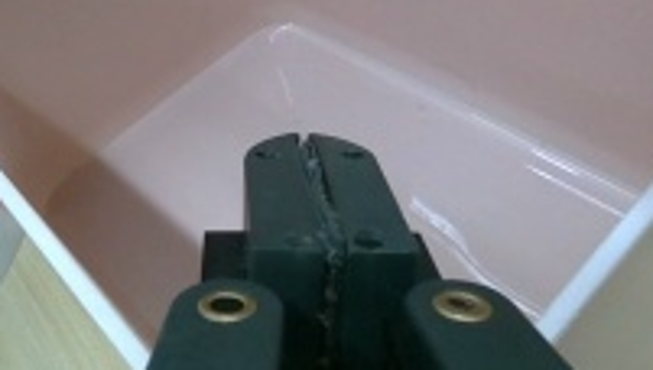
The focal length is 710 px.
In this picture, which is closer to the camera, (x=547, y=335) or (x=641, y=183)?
(x=547, y=335)

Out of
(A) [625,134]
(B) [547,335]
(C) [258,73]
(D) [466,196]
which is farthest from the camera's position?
(C) [258,73]

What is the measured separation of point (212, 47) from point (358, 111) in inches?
2.95

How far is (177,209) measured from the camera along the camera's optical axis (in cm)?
26.7

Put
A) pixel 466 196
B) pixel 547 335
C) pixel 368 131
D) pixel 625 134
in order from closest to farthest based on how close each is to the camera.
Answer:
pixel 547 335
pixel 625 134
pixel 466 196
pixel 368 131

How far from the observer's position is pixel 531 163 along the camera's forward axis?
252 mm

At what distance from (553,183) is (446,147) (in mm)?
39

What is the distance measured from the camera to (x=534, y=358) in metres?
0.07

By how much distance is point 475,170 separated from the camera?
25.7 cm

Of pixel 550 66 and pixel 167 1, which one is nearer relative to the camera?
pixel 550 66

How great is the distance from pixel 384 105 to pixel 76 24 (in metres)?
0.12

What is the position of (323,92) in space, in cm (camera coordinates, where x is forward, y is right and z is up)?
(29.3, -0.2, 3.8)

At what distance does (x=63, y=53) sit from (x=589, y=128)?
186mm

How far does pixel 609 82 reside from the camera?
8.52 inches

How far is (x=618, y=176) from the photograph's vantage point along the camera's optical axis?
23.8 centimetres

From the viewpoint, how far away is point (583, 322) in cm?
7.9

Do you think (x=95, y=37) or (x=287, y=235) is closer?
(x=287, y=235)

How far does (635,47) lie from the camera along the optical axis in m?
0.20

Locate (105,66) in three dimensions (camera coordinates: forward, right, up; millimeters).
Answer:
(272, -88, 47)

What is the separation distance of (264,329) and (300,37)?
0.26 meters

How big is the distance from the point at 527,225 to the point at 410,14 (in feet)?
0.28

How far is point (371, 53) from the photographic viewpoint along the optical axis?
11.56 inches

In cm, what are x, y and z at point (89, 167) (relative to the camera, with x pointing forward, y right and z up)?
(28.6, -9.9, 0.7)
